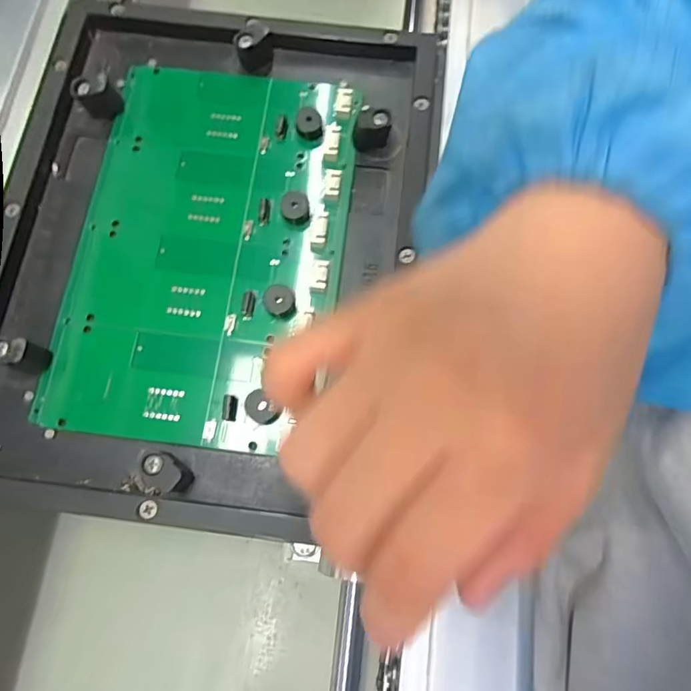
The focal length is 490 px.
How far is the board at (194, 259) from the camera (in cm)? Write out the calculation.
Edges: (268, 79), (162, 444)
True size ≈ 17.3 cm
Size in the image = √((268 − 162)² + (444 − 79)²) = 380 px
Distance = focal length × true size / size in the image = 490 × 17.3 / 380 = 22.3 cm
